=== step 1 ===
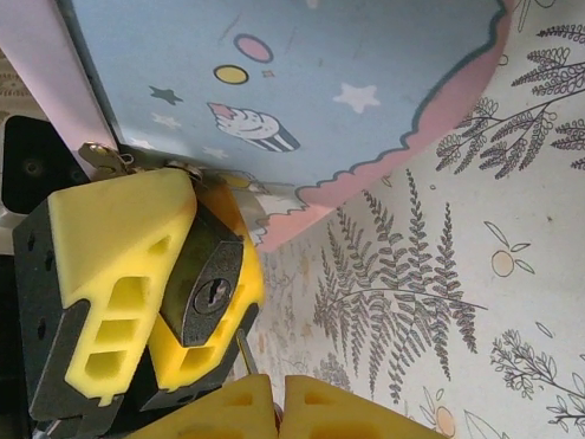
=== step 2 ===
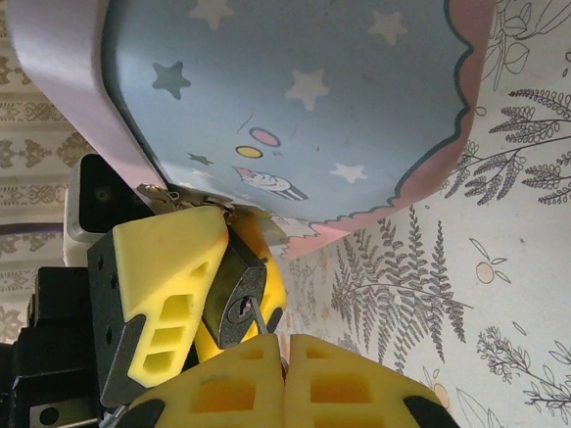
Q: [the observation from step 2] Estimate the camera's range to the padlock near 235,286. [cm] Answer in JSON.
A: {"result_cm": 11.5}
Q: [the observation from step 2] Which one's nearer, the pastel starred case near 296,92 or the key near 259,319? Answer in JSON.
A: {"result": "pastel starred case"}
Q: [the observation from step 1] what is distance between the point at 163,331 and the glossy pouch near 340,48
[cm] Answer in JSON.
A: {"result_cm": 9.6}
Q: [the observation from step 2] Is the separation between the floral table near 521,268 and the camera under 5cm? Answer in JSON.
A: {"result": false}
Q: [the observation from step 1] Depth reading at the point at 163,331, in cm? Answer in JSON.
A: {"result_cm": 12.9}
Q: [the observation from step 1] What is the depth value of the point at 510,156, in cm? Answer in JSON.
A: {"result_cm": 13.2}
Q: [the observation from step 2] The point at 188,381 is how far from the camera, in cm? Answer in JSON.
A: {"result_cm": 7.0}
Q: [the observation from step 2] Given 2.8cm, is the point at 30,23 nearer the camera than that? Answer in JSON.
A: {"result": false}
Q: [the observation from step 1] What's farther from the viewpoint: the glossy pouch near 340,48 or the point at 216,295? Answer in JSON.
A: {"result": "point at 216,295"}
